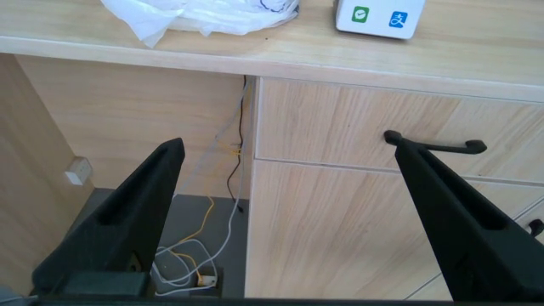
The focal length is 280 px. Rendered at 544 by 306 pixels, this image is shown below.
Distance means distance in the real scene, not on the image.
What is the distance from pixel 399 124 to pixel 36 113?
1.168m

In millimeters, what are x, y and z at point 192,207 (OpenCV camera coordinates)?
(-369, 228, 1299)

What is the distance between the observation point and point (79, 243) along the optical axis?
0.073 metres

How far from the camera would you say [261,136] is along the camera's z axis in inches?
14.18

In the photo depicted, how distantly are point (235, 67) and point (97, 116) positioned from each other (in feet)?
3.147

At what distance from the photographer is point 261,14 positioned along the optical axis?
32.6 centimetres

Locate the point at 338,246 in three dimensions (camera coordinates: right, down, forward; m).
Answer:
(0.134, 0.177, 0.569)

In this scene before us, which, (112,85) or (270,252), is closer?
(270,252)

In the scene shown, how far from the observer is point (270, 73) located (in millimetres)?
295

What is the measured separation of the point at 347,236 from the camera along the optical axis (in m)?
0.539

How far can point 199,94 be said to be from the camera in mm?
935

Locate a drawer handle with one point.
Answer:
[433, 146]

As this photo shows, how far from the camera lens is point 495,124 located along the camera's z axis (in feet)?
1.087

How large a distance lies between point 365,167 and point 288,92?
0.166 metres

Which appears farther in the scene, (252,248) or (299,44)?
(252,248)

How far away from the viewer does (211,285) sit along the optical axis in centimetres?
109.3

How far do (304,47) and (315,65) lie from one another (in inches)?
1.55

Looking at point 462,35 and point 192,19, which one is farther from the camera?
point 462,35
